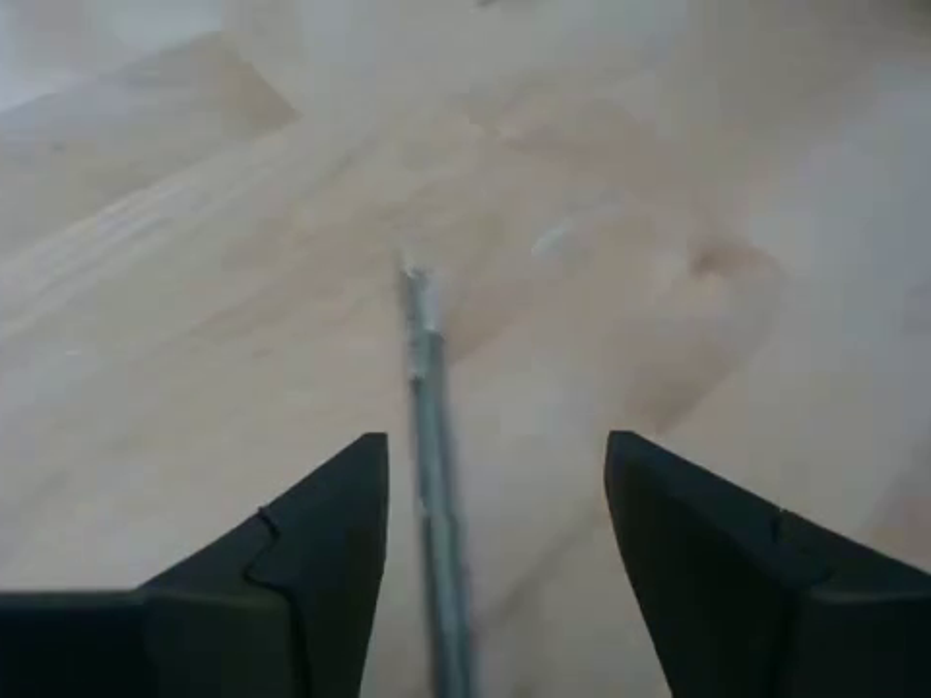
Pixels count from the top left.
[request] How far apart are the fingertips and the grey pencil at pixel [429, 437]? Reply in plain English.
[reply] About 0.039 m.
